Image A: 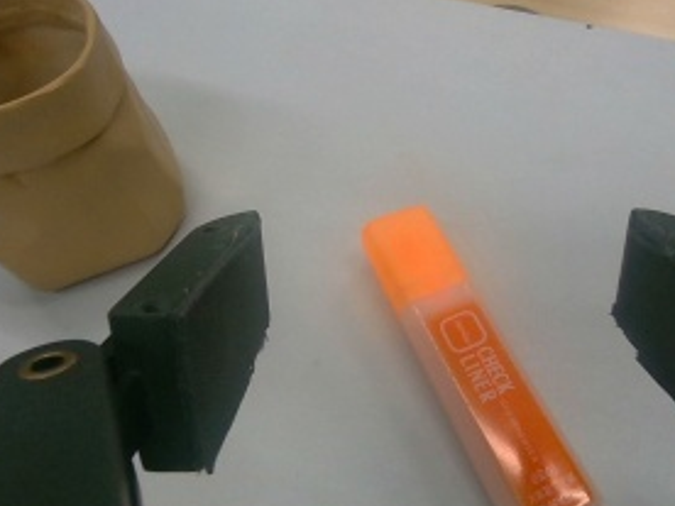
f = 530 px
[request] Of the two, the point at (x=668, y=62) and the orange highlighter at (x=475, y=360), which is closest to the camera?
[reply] The orange highlighter at (x=475, y=360)
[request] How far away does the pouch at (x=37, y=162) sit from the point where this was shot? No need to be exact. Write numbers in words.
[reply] Sixteen centimetres
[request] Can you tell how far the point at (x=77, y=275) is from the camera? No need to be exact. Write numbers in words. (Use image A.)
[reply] Twenty centimetres
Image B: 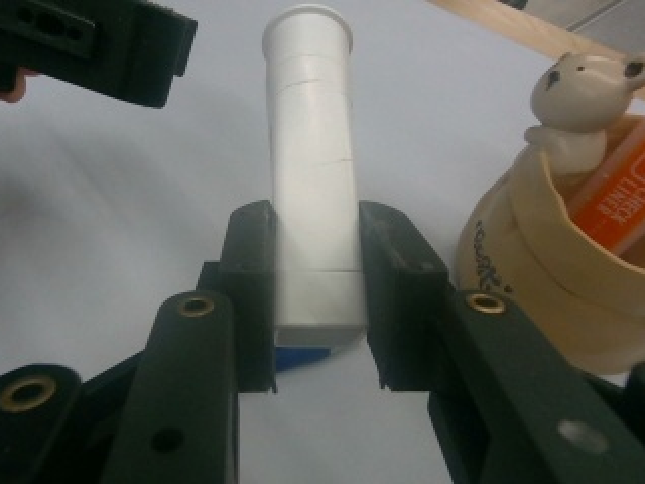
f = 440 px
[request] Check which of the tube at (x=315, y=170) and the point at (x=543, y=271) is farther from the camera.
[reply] The point at (x=543, y=271)
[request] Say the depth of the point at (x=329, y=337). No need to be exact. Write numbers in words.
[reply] Nine centimetres
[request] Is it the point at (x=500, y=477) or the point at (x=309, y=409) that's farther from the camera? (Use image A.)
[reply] The point at (x=309, y=409)
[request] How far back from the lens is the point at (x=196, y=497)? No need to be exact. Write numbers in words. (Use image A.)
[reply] Sixteen centimetres
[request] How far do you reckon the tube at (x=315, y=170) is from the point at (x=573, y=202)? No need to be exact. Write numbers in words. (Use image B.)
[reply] Thirteen centimetres
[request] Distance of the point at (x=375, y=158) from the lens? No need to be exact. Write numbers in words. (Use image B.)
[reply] Twenty-six centimetres
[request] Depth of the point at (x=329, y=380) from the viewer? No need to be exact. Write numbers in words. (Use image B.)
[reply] Seventeen centimetres
